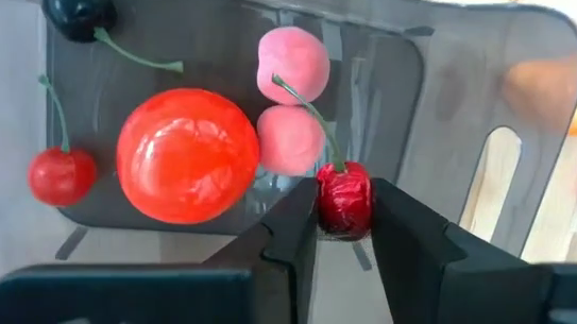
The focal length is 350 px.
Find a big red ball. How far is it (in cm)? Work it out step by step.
Location: (187, 155)
Opposite edges: (116, 156), (258, 156)
Apparent span = 258 - 116 = 142 px
Physical span ≈ 5.1 cm
Distance from the camera = focal length · physical span / apparent span = 350 · 5.1 / 142 = 12.6 cm
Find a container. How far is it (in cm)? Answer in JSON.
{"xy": [441, 80], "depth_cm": 18.7}
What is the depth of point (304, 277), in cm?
6.8
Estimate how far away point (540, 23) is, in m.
0.103
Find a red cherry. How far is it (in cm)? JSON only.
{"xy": [344, 200], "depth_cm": 9.4}
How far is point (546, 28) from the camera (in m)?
0.103
